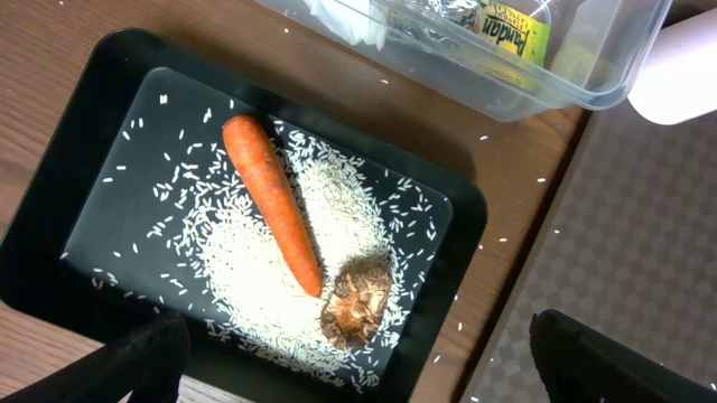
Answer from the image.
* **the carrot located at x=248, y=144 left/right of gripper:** Left.
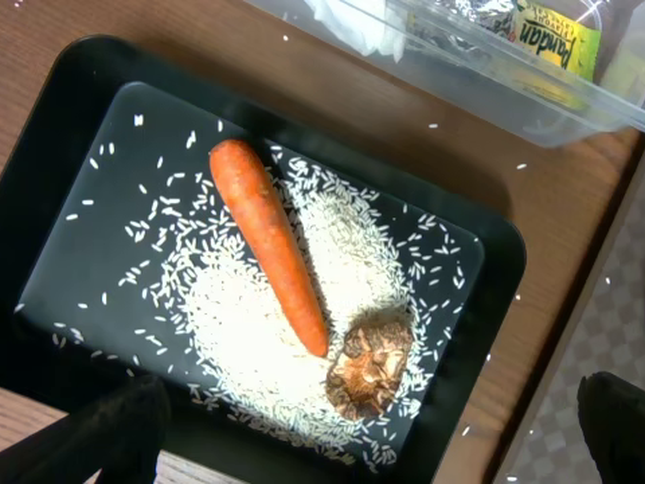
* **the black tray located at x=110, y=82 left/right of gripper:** Left.
